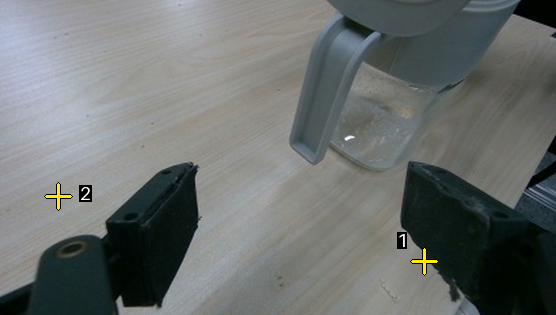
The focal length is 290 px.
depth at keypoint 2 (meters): 0.155
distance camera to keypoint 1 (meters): 0.151
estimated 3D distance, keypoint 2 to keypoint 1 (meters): 0.202
